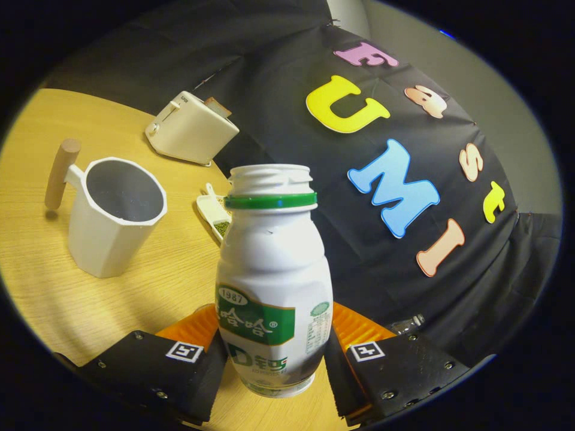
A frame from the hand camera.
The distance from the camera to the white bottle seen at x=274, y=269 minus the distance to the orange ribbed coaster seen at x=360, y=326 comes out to -0.02 m.
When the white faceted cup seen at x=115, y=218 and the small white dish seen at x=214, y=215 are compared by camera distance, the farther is the small white dish.
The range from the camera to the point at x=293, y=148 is 0.72 m.
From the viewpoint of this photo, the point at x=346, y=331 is 0.09 m away.
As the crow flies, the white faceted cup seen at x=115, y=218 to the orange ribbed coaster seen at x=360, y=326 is 0.16 m.
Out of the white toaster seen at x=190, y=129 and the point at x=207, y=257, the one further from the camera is the white toaster seen at x=190, y=129.
